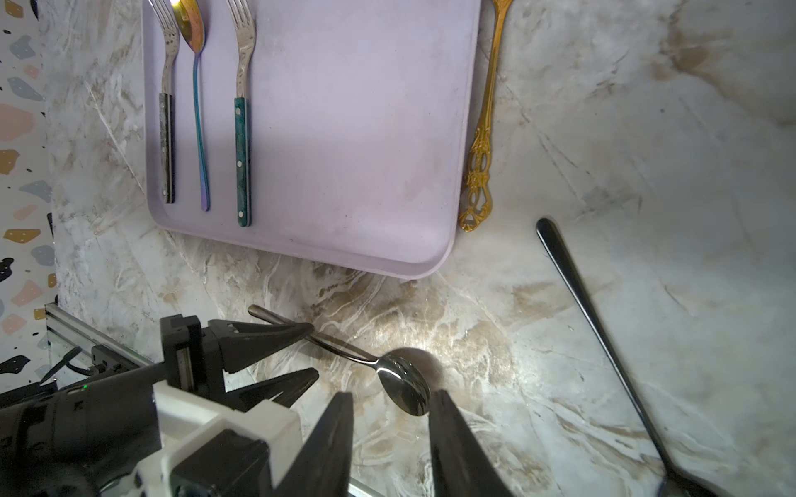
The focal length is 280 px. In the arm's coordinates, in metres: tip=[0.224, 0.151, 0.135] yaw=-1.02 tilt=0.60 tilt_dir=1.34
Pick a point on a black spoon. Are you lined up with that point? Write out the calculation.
Black spoon: pixel (678, 480)
Where the gripper would land if it went straight down: (466, 312)
Error right in the image ≈ 0.120 m
Error up in the image ≈ -0.075 m
Image right, in the arm's axes = (cos(yaw), sin(yaw)) = (cos(-1.02), sin(-1.02)) = (0.523, -0.852)
Image up, in the arm's axes = (-sin(yaw), cos(yaw)) = (0.852, 0.523)
Move = error right × image right + error up × image up = 0.120 × (0.523, -0.852) + (-0.075) × (0.852, 0.523) = (-0.001, -0.141) m
New position = tip + move = (0.224, 0.151) + (-0.001, -0.141) = (0.223, 0.010) m
Length of the move = √((-0.001)² + (-0.141)²) = 0.141 m
Lined up (within 0.02 m)? 0.141 ≥ 0.02, so no
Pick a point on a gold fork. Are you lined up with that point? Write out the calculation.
Gold fork: pixel (476, 209)
Where the gripper would land if it went straight down: (466, 312)
Error right in the image ≈ 0.006 m
Error up in the image ≈ 0.069 m
Image right, in the arm's axes = (cos(yaw), sin(yaw)) = (cos(-1.02), sin(-1.02)) = (0.523, -0.852)
Image up, in the arm's axes = (-sin(yaw), cos(yaw)) = (0.852, 0.523)
Move = error right × image right + error up × image up = 0.006 × (0.523, -0.852) + 0.069 × (0.852, 0.523) = (0.062, 0.031) m
New position = tip + move = (0.224, 0.151) + (0.062, 0.031) = (0.286, 0.182) m
Length of the move = √(0.062² + 0.031²) = 0.069 m
Lined up (within 0.02 m)? 0.069 ≥ 0.02, so no
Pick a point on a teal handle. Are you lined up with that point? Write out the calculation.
Teal handle: pixel (241, 104)
Where the gripper would land if it went straight down: (466, 312)
Error right in the image ≈ -0.209 m
Error up in the image ≈ 0.166 m
Image right, in the arm's axes = (cos(yaw), sin(yaw)) = (cos(-1.02), sin(-1.02)) = (0.523, -0.852)
Image up, in the arm's axes = (-sin(yaw), cos(yaw)) = (0.852, 0.523)
Move = error right × image right + error up × image up = -0.209 × (0.523, -0.852) + 0.166 × (0.852, 0.523) = (0.032, 0.265) m
New position = tip + move = (0.224, 0.151) + (0.032, 0.265) = (0.256, 0.416) m
Length of the move = √(0.032² + 0.265²) = 0.267 m
Lined up (within 0.02 m)? 0.267 ≥ 0.02, so no
